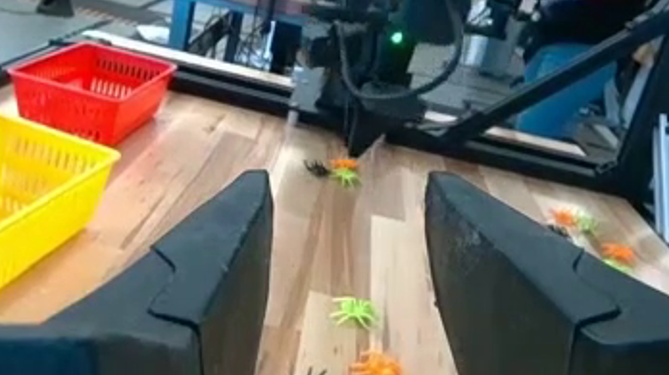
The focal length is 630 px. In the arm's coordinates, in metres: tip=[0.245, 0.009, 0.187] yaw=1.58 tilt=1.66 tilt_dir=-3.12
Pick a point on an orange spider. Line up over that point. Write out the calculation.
Orange spider: pixel (377, 368)
Where the gripper would land: below the image
Gap right in the image ~ 0.078 m
Gap up in the image ~ 0.219 m
Image right, in the arm's axes = (cos(yaw), sin(yaw)) = (cos(1.58), sin(1.58)) = (-0.009, 1.000)
Image up, in the arm's axes = (-sin(yaw), cos(yaw)) = (-1.000, -0.009)
Move = gap right * image right + gap up * image up = 0.078 * (-0.009, 1.000) + 0.219 * (-1.000, -0.009) = (-0.220, 0.076) m
Goal = tip + move = (0.245, 0.009) + (-0.220, 0.076) = (0.025, 0.085) m
Length of the move = sqrt((-0.220)**2 + 0.076**2) = 0.233 m
Already lined up (within 0.02 m)? 0.233 >= 0.02, so no
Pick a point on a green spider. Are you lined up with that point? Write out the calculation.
Green spider: pixel (356, 310)
Where the gripper would land: below the image
Gap right in the image ~ 0.070 m
Gap up in the image ~ 0.273 m
Image right, in the arm's axes = (cos(yaw), sin(yaw)) = (cos(1.58), sin(1.58)) = (-0.009, 1.000)
Image up, in the arm's axes = (-sin(yaw), cos(yaw)) = (-1.000, -0.009)
Move = gap right * image right + gap up * image up = 0.070 * (-0.009, 1.000) + 0.273 * (-1.000, -0.009) = (-0.274, 0.068) m
Goal = tip + move = (0.245, 0.009) + (-0.274, 0.068) = (-0.029, 0.077) m
Length of the move = sqrt((-0.274)**2 + 0.068**2) = 0.282 m
Lined up (within 0.02 m)? 0.282 >= 0.02, so no
